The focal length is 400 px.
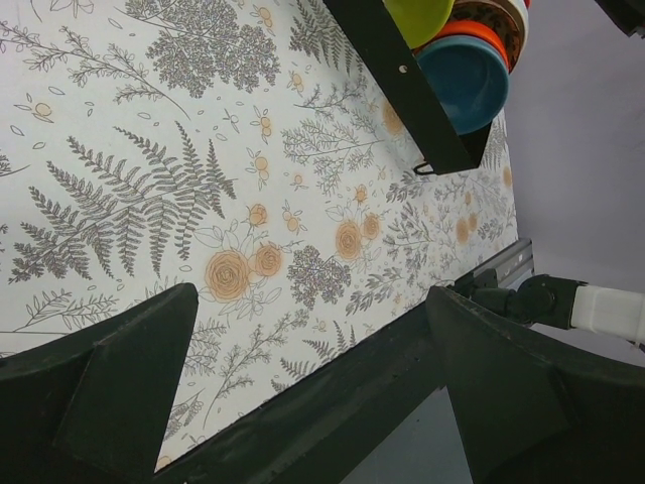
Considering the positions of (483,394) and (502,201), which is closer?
(483,394)

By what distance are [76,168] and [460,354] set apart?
0.236 meters

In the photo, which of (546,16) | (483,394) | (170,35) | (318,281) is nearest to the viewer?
(483,394)

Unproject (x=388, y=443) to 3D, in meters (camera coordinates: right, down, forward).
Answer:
(0.085, 0.227, 0.451)

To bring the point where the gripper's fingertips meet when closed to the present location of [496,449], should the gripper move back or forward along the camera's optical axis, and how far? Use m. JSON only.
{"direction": "back", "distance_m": 0.054}

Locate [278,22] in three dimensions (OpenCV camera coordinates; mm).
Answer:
(-32, -199, 350)

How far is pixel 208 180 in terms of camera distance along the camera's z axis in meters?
0.299

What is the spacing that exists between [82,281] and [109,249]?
25 millimetres

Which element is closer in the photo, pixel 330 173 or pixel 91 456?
pixel 91 456

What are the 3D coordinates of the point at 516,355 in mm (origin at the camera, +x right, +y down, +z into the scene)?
(44, 24, 85)

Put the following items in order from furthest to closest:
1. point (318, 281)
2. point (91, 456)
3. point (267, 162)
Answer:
point (318, 281) → point (267, 162) → point (91, 456)

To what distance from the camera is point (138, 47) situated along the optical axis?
0.264 meters

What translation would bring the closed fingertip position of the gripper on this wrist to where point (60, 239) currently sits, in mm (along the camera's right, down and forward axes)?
(-148, -22, 82)

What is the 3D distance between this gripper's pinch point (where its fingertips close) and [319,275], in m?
0.231

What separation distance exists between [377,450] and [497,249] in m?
0.414

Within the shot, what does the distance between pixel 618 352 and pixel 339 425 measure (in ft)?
2.061

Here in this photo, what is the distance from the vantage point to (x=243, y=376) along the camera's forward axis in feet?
1.041

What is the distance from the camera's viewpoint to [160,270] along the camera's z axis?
272mm

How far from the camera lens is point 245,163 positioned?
12.73 inches

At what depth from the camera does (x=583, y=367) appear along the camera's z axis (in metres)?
0.072

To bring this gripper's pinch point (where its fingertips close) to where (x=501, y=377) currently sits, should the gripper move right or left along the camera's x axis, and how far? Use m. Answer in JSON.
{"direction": "right", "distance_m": 0.045}

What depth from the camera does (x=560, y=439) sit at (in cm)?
7.0

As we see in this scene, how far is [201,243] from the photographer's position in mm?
294

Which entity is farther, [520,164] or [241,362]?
[520,164]

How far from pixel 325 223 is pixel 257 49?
0.539 ft

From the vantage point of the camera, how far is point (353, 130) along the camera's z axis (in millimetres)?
419

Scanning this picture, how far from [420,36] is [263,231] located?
24.8cm
